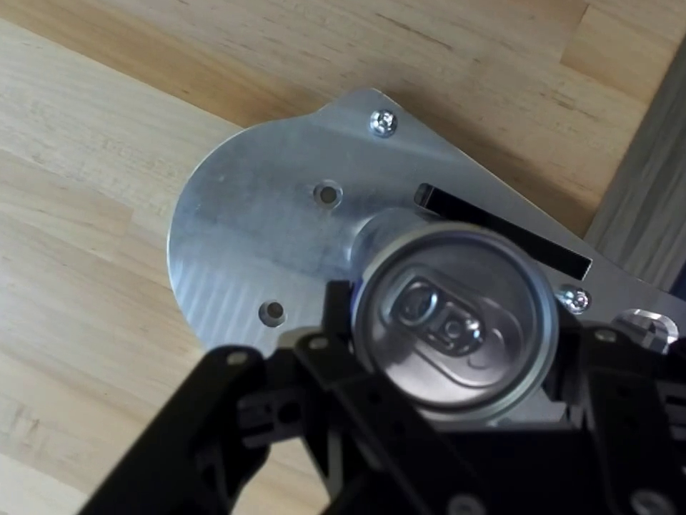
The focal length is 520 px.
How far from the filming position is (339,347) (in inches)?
4.84

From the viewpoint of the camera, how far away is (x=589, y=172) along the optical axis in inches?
11.58

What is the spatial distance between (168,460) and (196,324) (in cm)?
19.6

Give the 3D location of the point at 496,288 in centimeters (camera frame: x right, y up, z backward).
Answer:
(4.5, -0.9, -15.5)

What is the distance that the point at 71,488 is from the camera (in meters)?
0.317

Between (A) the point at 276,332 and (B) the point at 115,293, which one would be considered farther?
(B) the point at 115,293

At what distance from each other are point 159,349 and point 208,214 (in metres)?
0.091

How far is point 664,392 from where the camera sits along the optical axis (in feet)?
0.382

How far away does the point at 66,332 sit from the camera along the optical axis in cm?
30.8

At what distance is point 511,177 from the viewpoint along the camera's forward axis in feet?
0.968

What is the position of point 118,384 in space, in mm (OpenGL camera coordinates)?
(-134, -76, -310)

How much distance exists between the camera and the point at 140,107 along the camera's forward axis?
295 mm

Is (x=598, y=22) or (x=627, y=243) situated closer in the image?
(x=598, y=22)

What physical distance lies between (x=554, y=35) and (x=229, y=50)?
0.582 feet

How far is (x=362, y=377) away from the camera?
10.4cm

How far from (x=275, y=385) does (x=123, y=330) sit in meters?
0.222
